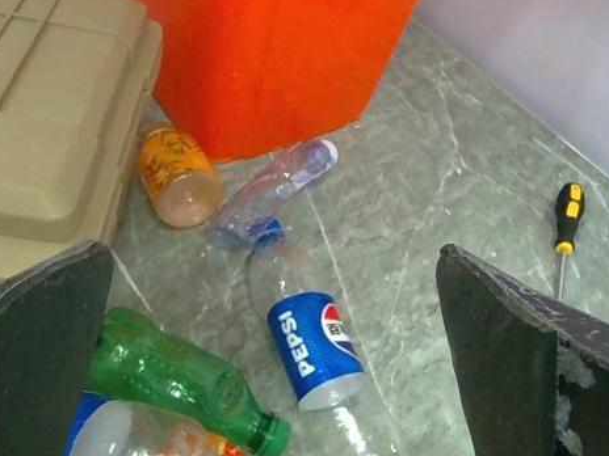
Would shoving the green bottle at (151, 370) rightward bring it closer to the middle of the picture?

Yes

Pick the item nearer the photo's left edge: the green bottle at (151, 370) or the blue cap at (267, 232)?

The green bottle

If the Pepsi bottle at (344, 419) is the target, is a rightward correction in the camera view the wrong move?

No

